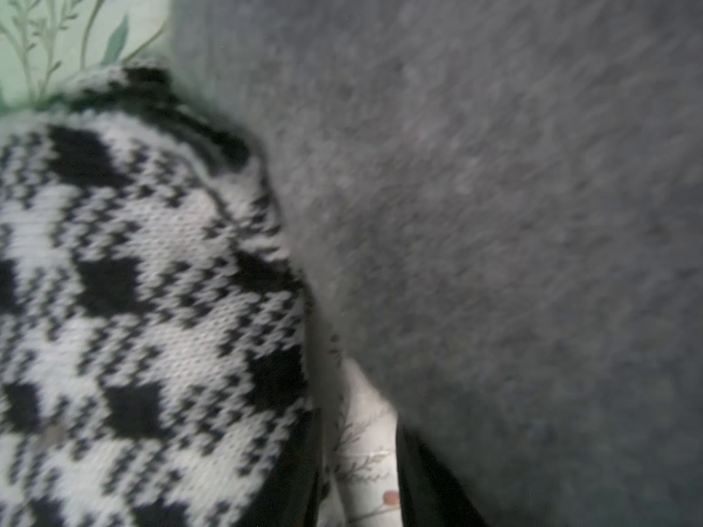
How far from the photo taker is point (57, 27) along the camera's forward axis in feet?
0.469

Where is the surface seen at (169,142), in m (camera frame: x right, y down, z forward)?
(-0.047, -0.029, 0.079)

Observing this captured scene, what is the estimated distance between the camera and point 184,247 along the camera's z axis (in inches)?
3.28

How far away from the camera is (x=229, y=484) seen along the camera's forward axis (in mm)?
88

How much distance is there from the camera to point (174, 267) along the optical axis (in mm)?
84

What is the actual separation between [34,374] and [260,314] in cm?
7.6

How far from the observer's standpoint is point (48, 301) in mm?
90

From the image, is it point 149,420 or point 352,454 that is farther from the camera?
point 352,454

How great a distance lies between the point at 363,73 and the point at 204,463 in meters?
0.106

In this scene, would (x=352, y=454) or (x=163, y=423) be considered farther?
(x=352, y=454)

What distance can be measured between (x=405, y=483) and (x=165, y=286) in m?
0.083

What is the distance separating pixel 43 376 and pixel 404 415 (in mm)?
110

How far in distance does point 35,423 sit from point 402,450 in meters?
0.114

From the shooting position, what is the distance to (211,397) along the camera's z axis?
0.090 meters

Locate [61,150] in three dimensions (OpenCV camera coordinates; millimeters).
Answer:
(-77, -28, 82)

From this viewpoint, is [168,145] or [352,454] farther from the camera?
[352,454]

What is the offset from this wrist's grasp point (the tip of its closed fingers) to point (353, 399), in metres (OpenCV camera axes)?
(-0.004, 0.003, 0.027)

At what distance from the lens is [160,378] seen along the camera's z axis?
0.087 metres

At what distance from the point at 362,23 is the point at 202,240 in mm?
63

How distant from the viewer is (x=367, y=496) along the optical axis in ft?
0.414

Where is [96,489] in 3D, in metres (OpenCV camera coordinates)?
(-0.079, 0.065, 0.096)

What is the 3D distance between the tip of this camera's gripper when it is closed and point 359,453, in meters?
0.039

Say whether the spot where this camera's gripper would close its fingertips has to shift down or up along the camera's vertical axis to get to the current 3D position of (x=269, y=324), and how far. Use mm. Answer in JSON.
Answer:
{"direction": "up", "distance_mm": 33}

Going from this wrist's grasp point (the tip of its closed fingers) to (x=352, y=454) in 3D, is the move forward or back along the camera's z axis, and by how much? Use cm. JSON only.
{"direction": "forward", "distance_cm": 3.0}

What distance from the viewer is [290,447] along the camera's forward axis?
77mm
